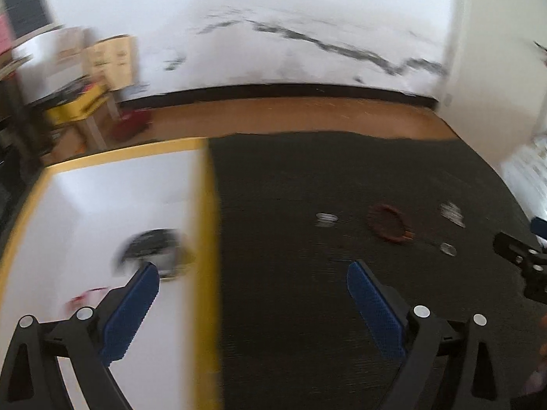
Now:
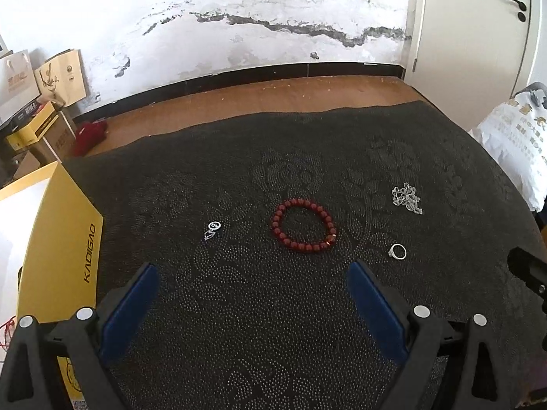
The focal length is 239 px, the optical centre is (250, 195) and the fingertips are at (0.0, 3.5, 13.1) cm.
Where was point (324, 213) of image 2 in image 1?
[401, 217]
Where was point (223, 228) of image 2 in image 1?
[330, 219]
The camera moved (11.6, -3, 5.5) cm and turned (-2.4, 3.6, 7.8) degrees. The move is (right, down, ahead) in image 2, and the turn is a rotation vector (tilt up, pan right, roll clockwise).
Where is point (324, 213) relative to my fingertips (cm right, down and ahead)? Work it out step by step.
In image 1: (401, 217)
Lens distortion: too large to triangulate
Depth by eye ≈ 24.4 cm
Right of the camera ≈ 7.8 cm
Down from the camera ≈ 1.8 cm
Offset = (right, down, depth) - fingertips = (7.8, 1.8, 24.4) - (0.0, 3.5, 13.1) = (7.8, -1.7, 11.3) cm
If I closed now, would that point be between the fingertips? no
